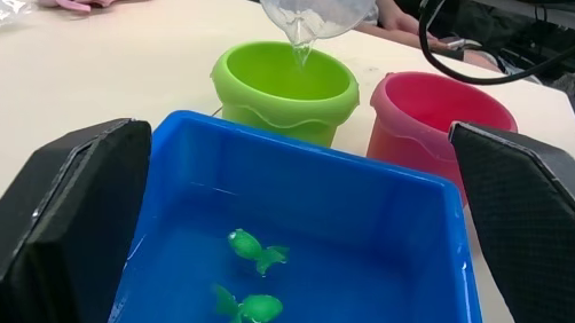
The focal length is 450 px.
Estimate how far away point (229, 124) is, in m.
0.296
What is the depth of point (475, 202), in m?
0.090
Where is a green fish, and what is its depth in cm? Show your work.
Pixel: (242, 242)
Endpoints: (229, 242), (277, 263)
Span in pixels = sqrt((277 - 229)^2 + (263 - 242)^2) = 52 px
Physical span: about 3.3 cm
Distance from the camera = focal length * physical span / span in pixels = 450 * 3.3 / 52 = 28.6 cm
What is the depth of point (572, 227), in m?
0.062
